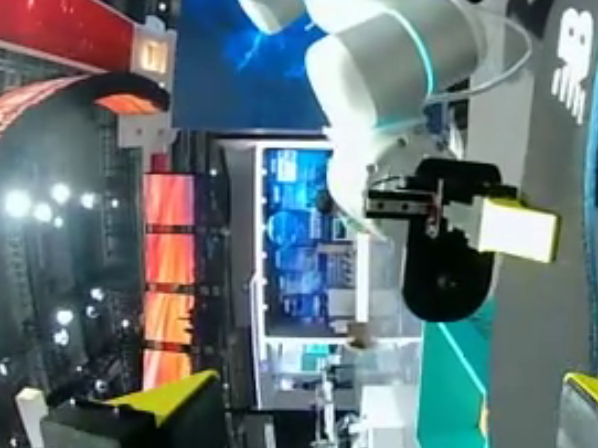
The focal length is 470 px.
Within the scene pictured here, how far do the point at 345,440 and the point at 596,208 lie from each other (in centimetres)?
581.1

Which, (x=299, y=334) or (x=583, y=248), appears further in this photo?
(x=299, y=334)

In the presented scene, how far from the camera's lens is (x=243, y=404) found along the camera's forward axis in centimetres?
666.2

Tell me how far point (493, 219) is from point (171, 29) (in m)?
7.654

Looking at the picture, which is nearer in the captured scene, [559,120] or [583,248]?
[583,248]

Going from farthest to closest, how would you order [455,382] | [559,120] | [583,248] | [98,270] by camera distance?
[98,270]
[455,382]
[559,120]
[583,248]

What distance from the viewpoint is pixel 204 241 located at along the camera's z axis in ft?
22.172

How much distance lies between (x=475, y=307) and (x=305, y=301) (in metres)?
6.217

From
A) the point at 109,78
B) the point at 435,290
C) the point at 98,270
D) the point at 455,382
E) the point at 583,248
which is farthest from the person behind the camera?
the point at 98,270

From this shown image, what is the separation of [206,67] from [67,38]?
12.613ft

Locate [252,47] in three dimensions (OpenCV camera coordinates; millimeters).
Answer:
(-270, -896, 2294)

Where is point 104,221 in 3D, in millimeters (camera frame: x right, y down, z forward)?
(-3002, -21, 6737)

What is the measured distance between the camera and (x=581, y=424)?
0.074 metres

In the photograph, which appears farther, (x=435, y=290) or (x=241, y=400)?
(x=241, y=400)

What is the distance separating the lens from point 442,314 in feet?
1.005

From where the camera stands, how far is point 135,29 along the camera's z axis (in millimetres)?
6459

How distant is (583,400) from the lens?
0.074 meters

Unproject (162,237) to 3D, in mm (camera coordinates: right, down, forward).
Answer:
(-2064, 198, 6805)

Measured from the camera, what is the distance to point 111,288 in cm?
689.8

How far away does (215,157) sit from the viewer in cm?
665.7

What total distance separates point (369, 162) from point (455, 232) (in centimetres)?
11.5

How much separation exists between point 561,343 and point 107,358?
24.984ft

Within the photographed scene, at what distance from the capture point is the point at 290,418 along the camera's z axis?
247.65 inches
